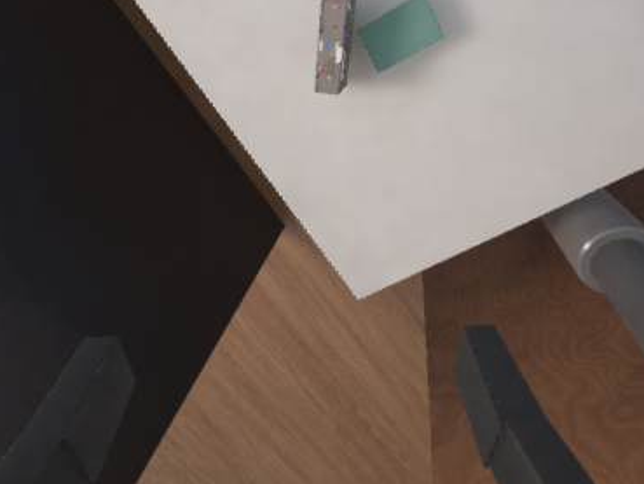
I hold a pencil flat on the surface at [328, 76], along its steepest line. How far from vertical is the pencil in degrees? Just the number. 89
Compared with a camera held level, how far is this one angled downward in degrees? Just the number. 60
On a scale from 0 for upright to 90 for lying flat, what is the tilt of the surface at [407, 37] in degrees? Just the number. 90
